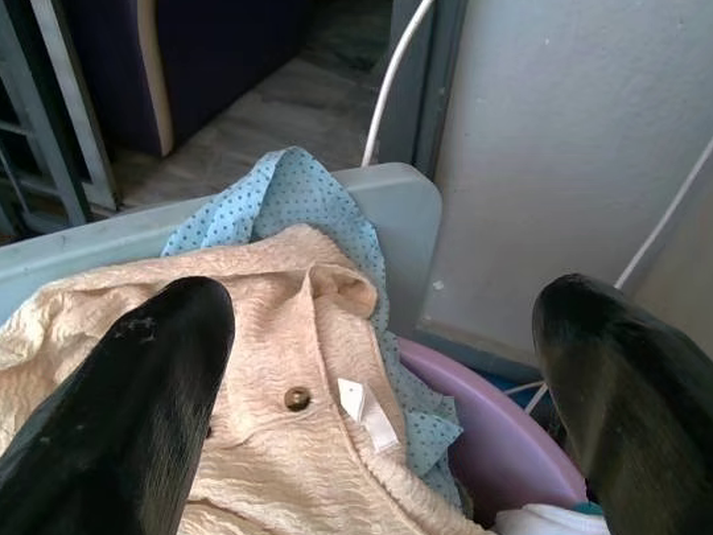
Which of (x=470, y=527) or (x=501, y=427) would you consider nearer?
(x=470, y=527)

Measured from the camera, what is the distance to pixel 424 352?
342mm

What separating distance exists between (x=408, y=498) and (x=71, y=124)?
1177 millimetres

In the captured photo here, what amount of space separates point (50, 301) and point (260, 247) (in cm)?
12.0

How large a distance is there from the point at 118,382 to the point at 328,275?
0.286m

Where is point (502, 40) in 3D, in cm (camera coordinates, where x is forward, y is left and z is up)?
(68.0, -18.4, 28.7)

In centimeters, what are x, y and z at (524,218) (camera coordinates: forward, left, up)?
(82.7, -25.9, 7.5)

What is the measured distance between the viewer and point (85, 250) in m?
0.312

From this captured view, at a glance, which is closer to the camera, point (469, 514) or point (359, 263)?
point (469, 514)

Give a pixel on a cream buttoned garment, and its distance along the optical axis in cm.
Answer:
[321,474], 26.8 cm

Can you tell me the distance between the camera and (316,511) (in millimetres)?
254

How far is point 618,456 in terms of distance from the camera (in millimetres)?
75

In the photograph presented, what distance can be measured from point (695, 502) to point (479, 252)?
846 mm

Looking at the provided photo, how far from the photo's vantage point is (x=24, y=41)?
3.026ft

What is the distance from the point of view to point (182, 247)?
1.081 feet

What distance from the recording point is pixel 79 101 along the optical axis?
1.102m

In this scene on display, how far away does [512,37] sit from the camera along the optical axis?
67.4cm

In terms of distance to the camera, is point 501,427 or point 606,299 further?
point 501,427
